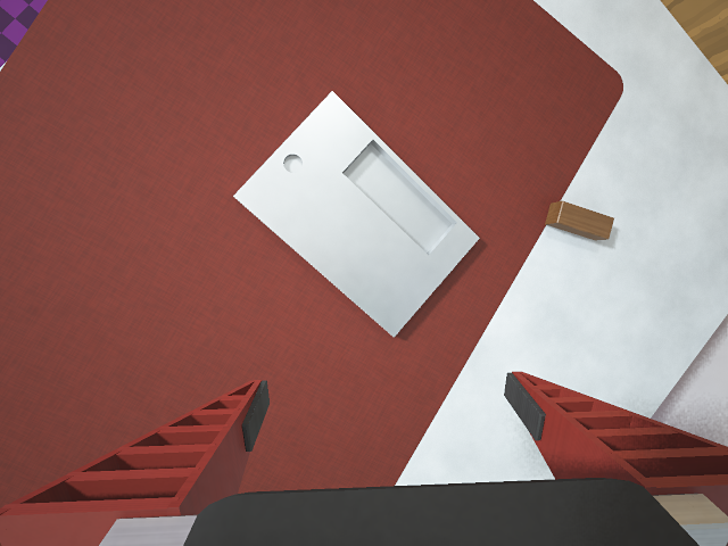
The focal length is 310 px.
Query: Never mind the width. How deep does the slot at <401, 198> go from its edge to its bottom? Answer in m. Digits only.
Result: 0.01
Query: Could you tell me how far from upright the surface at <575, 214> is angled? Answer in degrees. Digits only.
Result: 90
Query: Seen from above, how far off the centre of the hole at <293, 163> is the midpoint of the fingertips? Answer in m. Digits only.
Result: 0.13
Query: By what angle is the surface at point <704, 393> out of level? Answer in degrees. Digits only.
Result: 90
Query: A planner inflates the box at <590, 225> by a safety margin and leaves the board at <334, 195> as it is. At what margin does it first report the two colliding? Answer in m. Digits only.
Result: 0.07
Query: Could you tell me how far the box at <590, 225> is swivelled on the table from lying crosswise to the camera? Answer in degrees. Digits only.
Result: 15
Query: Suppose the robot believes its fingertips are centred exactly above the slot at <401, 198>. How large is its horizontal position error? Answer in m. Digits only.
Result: 0.11
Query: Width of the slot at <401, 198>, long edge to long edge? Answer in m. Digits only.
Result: 0.04
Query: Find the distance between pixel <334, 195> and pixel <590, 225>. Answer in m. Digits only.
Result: 0.24
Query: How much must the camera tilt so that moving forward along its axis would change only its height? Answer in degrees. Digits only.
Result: 9
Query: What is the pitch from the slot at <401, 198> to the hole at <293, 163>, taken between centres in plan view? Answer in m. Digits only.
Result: 0.09
